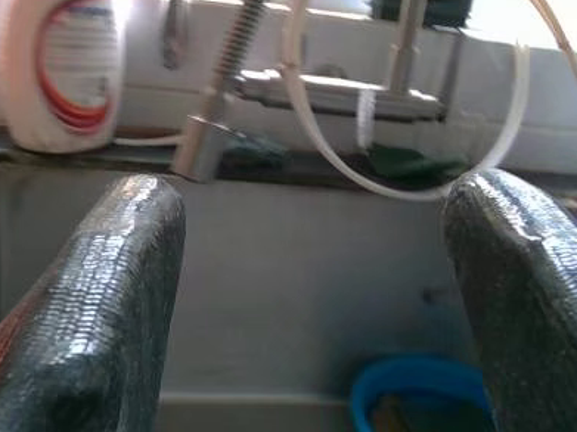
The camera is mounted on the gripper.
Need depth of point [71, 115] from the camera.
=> around 43.9cm
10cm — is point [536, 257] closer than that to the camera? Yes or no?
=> yes
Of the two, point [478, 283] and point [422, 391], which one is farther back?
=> point [422, 391]
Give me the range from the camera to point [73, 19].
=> around 41.7cm
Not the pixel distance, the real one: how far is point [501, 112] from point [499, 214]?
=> around 49.9cm
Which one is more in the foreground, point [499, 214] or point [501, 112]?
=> point [499, 214]
